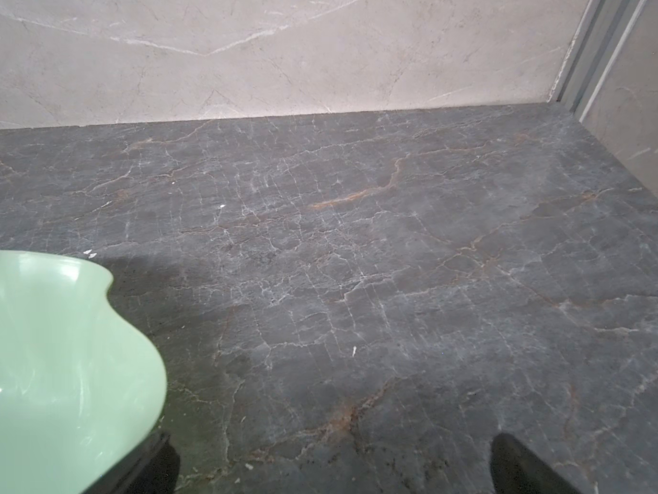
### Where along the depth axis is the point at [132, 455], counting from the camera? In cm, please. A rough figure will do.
8 cm

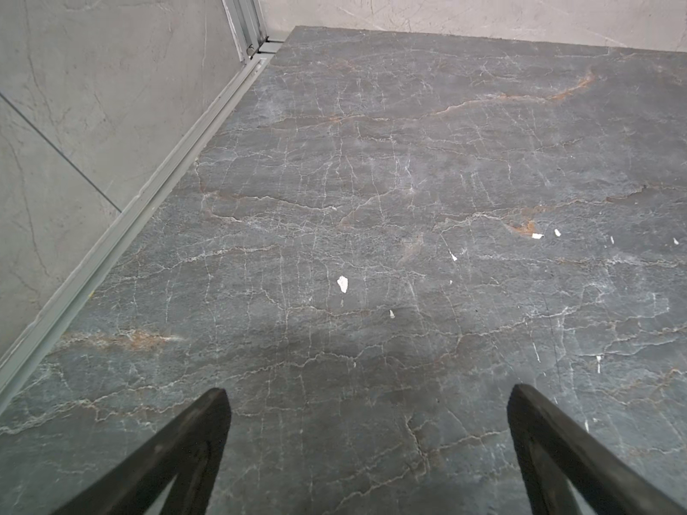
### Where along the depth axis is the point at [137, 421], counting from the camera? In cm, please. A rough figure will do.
15 cm

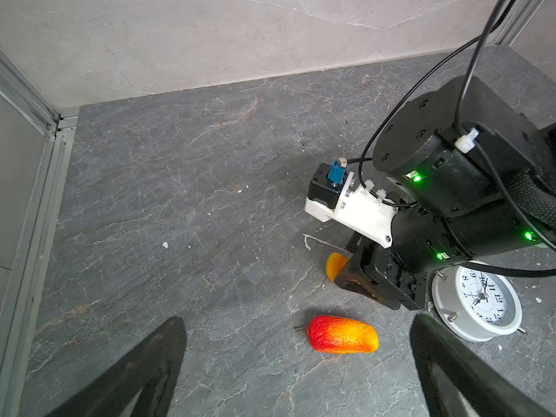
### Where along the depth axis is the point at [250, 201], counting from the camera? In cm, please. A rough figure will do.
39 cm

